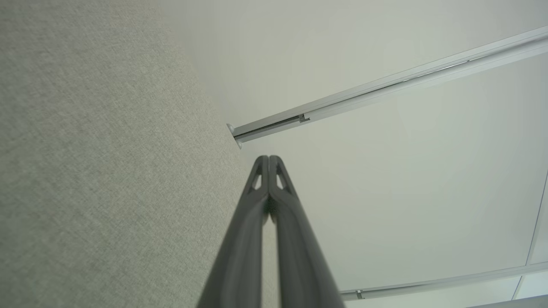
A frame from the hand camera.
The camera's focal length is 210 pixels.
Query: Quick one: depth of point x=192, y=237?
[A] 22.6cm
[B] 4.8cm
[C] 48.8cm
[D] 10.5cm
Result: [A]
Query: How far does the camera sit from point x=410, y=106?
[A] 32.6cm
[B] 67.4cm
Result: [B]
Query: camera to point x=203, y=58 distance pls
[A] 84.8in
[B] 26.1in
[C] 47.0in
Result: [B]
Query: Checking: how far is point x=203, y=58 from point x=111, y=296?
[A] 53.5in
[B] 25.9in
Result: [B]
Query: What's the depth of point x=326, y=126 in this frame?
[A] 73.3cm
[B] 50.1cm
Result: [A]
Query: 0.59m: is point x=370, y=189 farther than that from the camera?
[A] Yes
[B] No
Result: [A]
